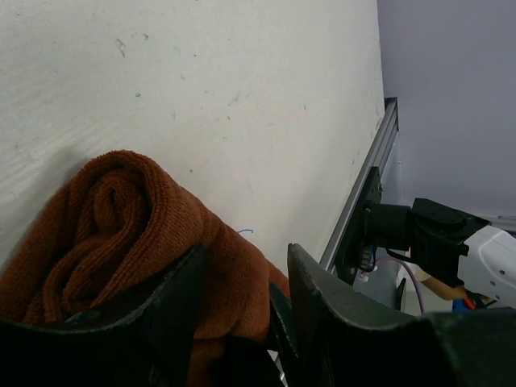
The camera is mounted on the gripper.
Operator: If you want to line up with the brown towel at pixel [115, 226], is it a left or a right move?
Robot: Left for the brown towel at pixel [115, 226].
